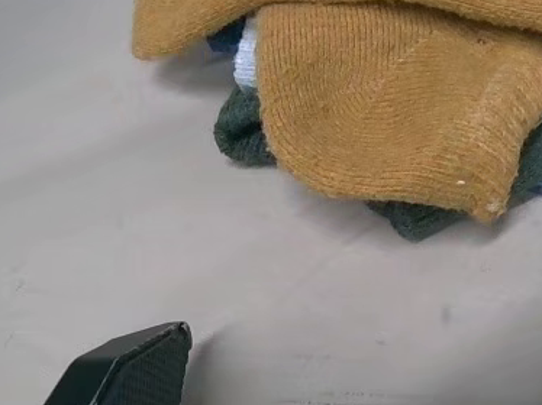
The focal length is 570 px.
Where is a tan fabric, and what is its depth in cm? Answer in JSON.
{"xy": [393, 103], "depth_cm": 11.2}
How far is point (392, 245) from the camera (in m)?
0.130
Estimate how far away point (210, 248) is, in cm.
13.7
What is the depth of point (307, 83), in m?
0.117
